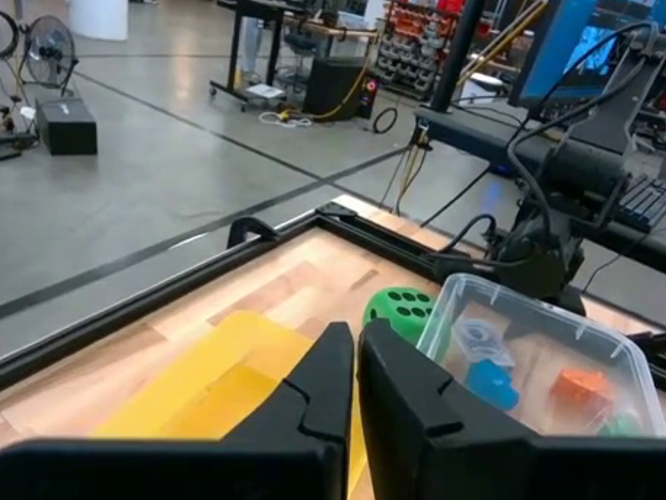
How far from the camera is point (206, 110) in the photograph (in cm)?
448.1

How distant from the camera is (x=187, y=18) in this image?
263.81 inches

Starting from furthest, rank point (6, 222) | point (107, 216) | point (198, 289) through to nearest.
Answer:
point (107, 216), point (6, 222), point (198, 289)

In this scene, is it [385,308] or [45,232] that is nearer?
[385,308]

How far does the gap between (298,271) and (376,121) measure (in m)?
4.70

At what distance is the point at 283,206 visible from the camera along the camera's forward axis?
305.4 centimetres

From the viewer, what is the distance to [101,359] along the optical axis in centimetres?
48.0

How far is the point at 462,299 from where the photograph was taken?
0.52m

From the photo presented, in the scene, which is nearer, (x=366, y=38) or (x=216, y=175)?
(x=216, y=175)

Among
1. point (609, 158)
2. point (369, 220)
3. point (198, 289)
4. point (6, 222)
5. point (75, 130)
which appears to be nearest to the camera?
point (609, 158)

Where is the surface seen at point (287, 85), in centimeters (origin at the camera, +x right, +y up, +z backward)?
(-50.7, 182.4, -522.9)

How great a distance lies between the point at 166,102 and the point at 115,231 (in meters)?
2.44

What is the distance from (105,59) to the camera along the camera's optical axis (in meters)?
5.11

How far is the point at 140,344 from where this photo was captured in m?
0.51

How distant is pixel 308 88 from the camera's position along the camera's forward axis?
191.14 inches

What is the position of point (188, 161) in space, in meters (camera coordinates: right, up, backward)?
(-1.040, 0.639, -3.349)

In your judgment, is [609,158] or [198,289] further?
[198,289]

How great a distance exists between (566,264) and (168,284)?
1.495 ft

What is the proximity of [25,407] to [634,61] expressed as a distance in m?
0.72

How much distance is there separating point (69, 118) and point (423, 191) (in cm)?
249.5

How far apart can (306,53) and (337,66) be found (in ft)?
2.18

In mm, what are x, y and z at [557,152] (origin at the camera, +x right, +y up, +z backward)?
(229, 100, -493)

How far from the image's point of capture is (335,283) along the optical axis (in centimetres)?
71.6
